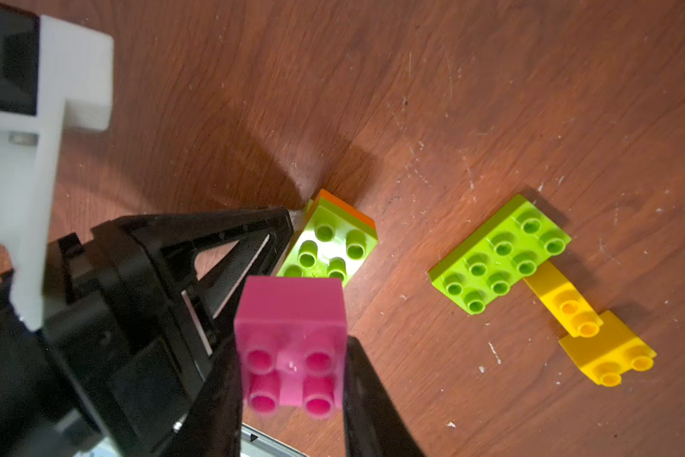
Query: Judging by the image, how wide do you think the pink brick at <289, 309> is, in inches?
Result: ~1.2 in.
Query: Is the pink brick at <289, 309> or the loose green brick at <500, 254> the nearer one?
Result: The pink brick.
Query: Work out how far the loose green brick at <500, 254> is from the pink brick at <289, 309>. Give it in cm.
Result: ~12.9 cm.
